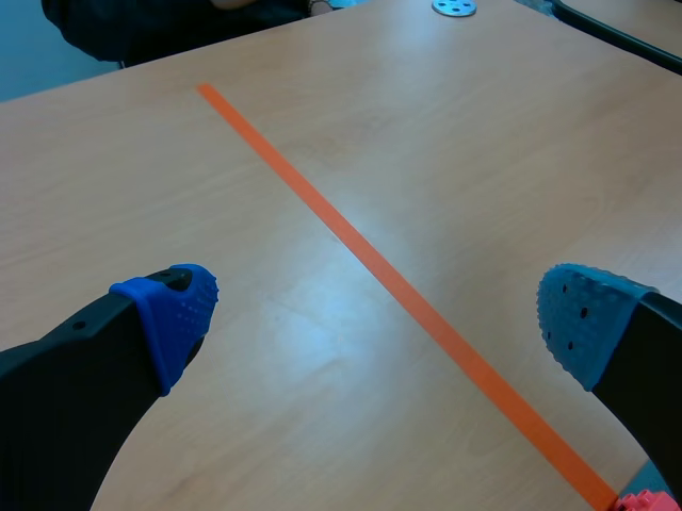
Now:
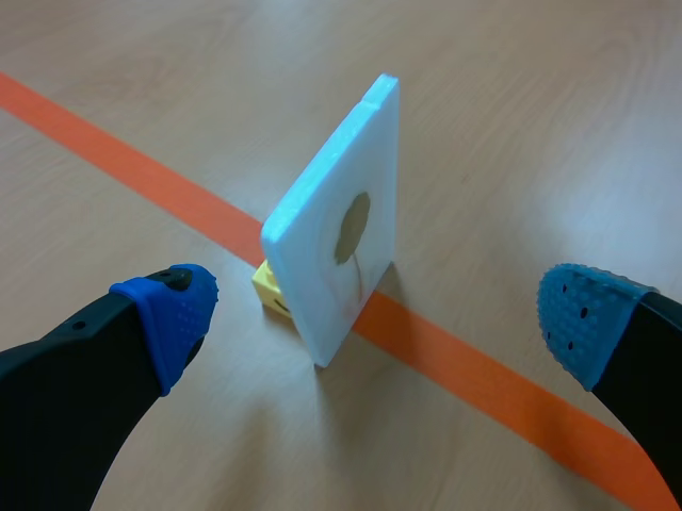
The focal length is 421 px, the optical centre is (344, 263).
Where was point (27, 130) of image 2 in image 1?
[264, 162]
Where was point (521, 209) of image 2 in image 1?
[490, 268]
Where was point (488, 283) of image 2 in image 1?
[460, 294]
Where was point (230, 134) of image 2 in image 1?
[361, 192]
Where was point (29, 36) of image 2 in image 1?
[270, 110]
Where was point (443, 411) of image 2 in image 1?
[421, 336]
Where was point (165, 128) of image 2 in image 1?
[330, 179]
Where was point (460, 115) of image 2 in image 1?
[479, 214]
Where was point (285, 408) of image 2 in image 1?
[356, 315]
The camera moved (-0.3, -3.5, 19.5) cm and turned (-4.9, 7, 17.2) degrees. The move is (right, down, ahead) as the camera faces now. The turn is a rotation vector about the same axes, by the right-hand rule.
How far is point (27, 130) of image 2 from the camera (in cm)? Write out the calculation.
Match in image 1: (264, 162)
Lens distortion: small
Corrected for the turn = (264, 162) rotated by (4.9, -7, -17.2) degrees = (174, 157)
Parallax in x = 174 − 27 = 147 px
Pixels from centre = 174 − 344 = -170 px
Depth = (focal length × move right − pixels from centre × move ahead) / parallax = (421 × (-0.3) − (-170) × 19.5) / 147 = (-126.3 − (-3315)) / 147 = 3188.7 / 147 = 21.7 cm
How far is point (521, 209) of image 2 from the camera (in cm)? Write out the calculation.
Match in image 1: (490, 268)
Lens distortion: small
Corrected for the turn = (490, 268) rotated by (4.9, -7, -17.2) degrees = (426, 198)
Parallax in x = 426 − 521 = -95 px
Pixels from centre = 426 − 344 = 82 px
Depth = (focal length × move right − pixels from centre × move ahead) / parallax = (421 × (-0.3) − 82 × 19.5) / (-95) = (-126.3 − 1599) / (-95) = -1725.3 / (-95) = 18.2 cm
